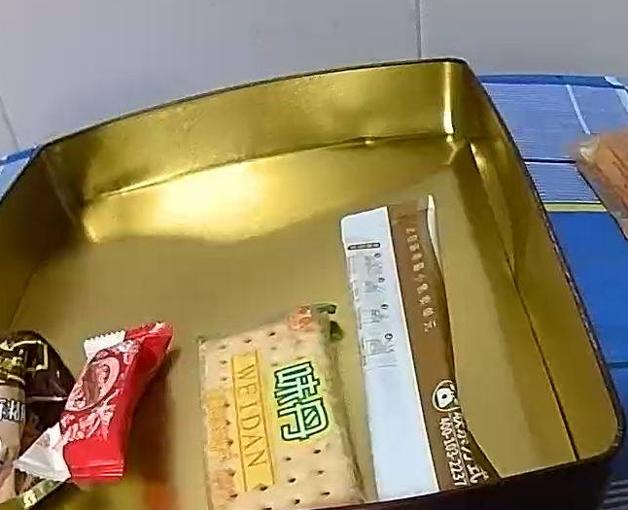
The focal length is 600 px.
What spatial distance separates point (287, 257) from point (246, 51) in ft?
0.844

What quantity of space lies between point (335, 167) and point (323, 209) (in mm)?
43

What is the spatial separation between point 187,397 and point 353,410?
0.073m

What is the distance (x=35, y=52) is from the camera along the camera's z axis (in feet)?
1.588

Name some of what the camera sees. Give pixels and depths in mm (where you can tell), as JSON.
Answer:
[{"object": "cracker pack", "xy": [281, 418], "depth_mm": 192}, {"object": "tin", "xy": [568, 330]}]

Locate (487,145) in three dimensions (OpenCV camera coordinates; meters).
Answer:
(0.086, -0.058, 0.296)

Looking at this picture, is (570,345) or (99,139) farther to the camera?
(99,139)

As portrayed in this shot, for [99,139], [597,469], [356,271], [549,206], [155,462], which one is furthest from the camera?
[99,139]

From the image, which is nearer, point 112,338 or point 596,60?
point 112,338

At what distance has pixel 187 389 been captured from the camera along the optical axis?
0.801 ft

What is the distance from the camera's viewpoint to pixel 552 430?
190 millimetres

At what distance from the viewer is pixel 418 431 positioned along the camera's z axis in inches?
7.09

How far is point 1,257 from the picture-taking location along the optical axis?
1.033 ft

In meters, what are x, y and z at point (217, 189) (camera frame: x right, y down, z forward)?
(-0.060, -0.041, 0.365)

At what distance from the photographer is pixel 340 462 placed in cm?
17.4

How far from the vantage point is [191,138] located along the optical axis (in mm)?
375

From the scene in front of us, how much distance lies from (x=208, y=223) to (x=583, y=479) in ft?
0.840

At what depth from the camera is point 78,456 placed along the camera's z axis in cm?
19.7
